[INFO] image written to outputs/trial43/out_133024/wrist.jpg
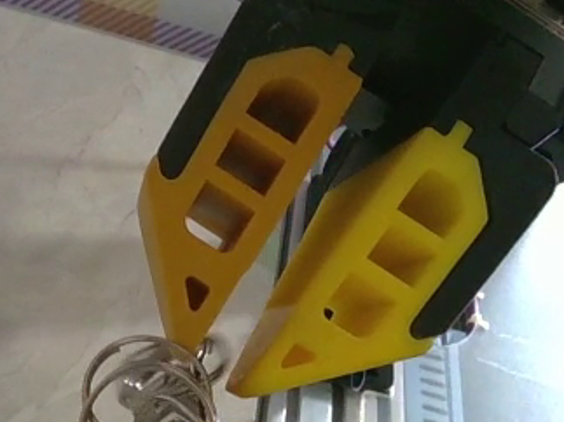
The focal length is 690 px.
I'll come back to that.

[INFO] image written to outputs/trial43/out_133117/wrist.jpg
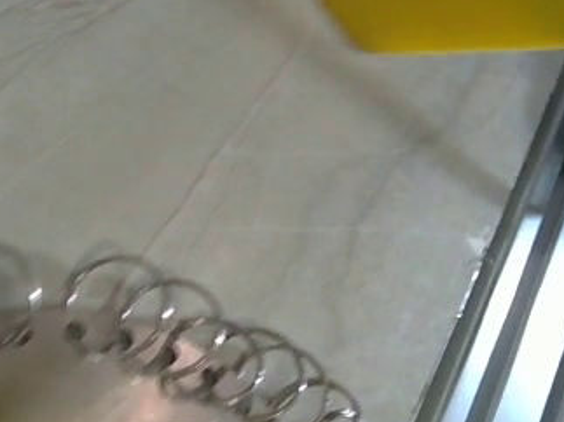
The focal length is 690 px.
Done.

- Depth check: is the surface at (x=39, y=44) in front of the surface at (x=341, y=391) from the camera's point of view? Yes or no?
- Yes
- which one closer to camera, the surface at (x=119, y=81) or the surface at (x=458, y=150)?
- The surface at (x=119, y=81)
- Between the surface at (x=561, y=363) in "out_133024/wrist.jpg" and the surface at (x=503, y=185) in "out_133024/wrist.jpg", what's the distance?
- 45.0 cm
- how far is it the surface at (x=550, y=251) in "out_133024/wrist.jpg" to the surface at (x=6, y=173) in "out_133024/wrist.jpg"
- 46.5 cm
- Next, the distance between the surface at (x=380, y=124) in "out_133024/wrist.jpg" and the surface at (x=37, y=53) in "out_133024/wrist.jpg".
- 54.3 cm
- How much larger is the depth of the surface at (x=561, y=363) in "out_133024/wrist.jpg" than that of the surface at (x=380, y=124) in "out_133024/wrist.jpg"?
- 36.7 cm
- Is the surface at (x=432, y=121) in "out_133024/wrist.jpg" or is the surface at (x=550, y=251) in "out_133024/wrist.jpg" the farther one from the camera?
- The surface at (x=550, y=251) in "out_133024/wrist.jpg"
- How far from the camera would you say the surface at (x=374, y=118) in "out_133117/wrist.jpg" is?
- 20.7 cm
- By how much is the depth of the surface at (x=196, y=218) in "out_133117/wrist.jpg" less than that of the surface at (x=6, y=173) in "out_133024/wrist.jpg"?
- 34.5 cm
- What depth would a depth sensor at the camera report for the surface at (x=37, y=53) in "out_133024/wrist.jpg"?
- 62.7 cm
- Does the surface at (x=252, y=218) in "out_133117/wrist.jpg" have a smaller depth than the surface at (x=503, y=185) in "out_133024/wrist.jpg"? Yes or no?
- No
